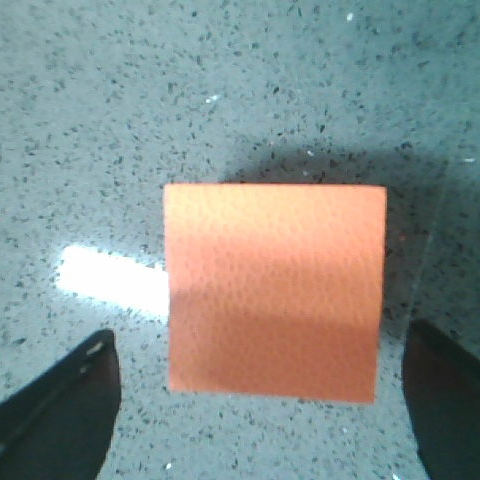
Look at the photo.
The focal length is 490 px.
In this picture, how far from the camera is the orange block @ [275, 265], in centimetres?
The orange block @ [275, 265] sits about 13.3 cm away.
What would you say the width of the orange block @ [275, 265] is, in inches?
2.3 in
